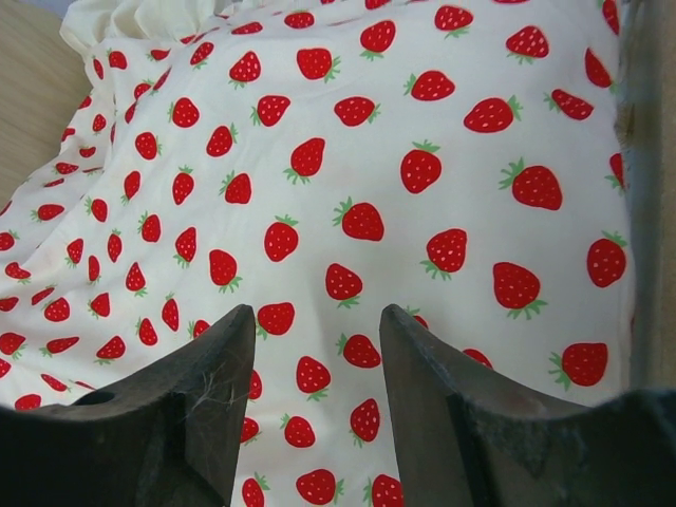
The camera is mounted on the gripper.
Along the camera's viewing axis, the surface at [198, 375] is 3 in out.
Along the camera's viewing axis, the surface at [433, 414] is 3 in out.
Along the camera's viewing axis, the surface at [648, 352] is 6 in out.
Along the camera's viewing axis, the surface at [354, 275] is 8 in out.
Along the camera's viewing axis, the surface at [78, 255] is 12 in out.
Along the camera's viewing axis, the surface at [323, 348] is 8 in out.
